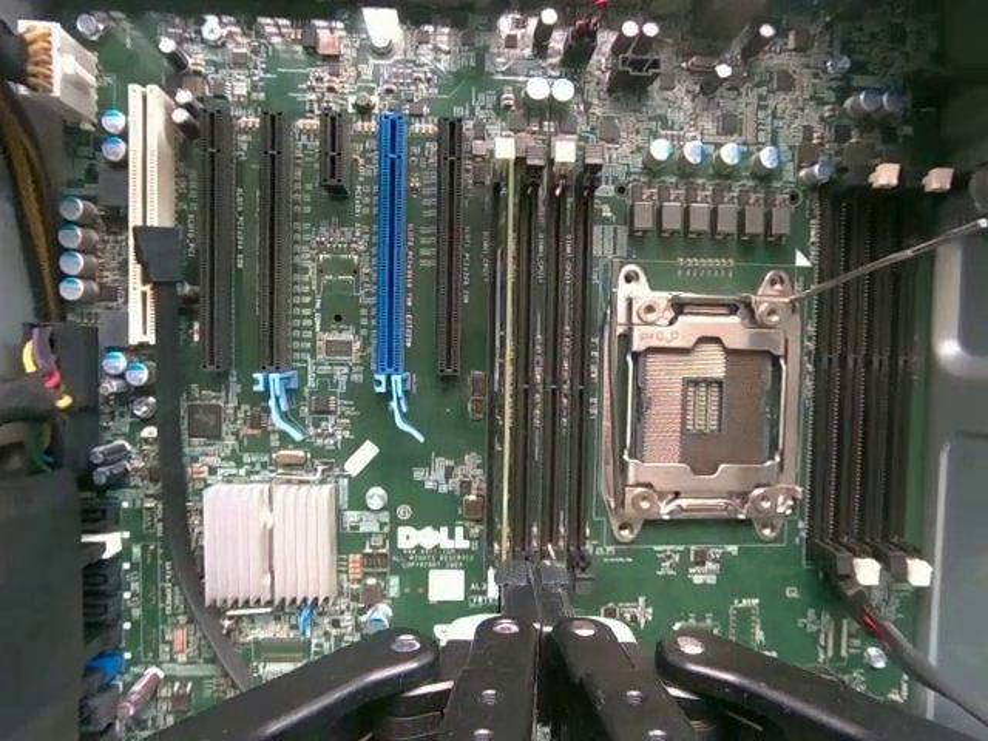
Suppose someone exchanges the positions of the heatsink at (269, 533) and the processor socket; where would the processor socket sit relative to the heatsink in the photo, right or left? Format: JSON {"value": "left"}
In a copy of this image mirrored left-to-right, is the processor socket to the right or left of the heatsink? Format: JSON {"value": "left"}
